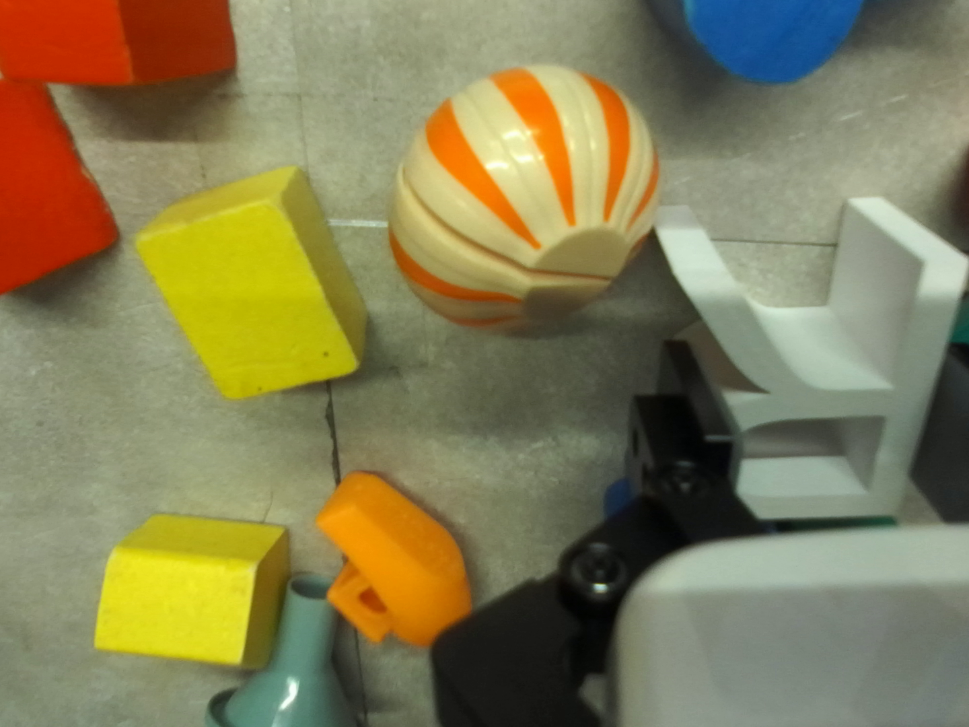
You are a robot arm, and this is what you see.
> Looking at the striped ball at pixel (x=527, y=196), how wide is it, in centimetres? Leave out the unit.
4.5
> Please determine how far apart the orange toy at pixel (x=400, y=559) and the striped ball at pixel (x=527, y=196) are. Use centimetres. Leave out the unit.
11.6
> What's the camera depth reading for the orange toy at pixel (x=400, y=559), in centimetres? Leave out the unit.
19.8
